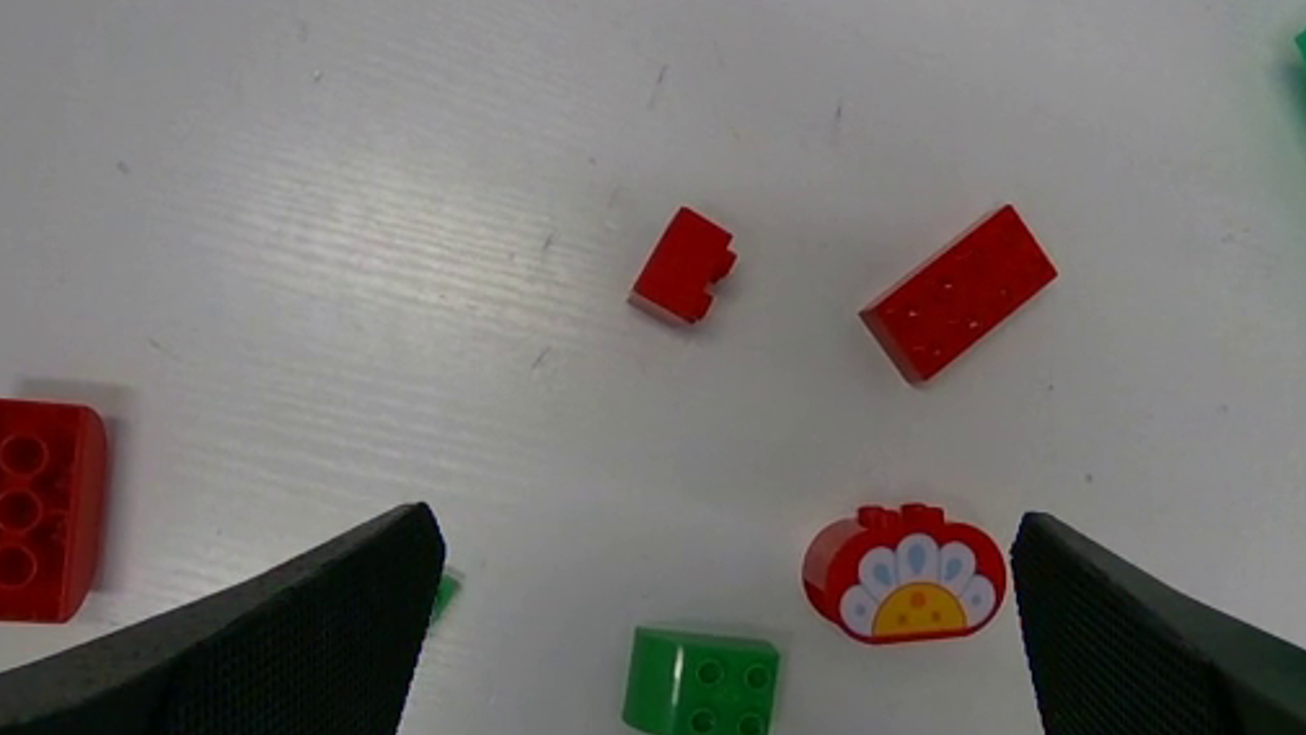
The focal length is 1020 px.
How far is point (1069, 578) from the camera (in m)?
0.12
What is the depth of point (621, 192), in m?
0.34
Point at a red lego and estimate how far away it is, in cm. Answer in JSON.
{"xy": [27, 516], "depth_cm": 29.1}
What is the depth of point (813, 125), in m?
0.36
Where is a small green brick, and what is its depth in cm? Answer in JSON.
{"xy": [704, 689], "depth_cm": 33.0}
